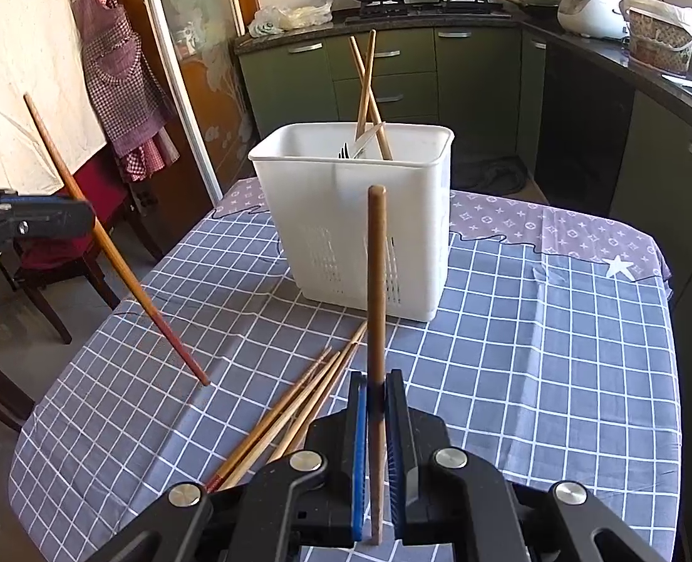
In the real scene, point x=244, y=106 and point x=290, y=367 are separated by 167.4 cm, point to point.
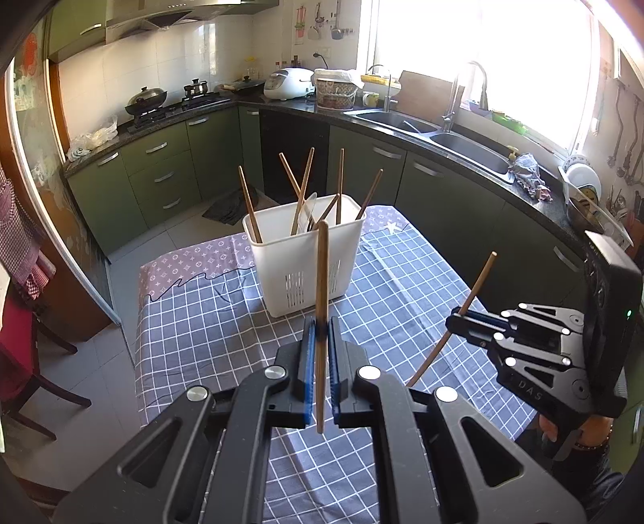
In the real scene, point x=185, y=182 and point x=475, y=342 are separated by 183.7 cm, point to point.
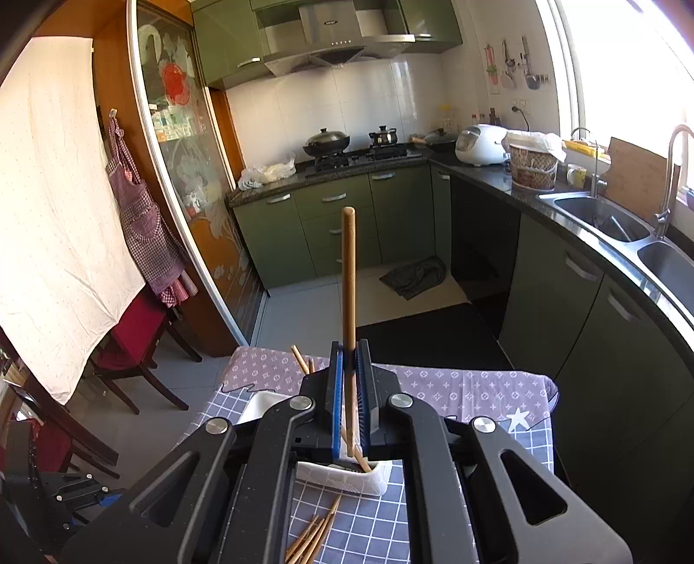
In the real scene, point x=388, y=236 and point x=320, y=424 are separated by 175.7 cm, point to point.
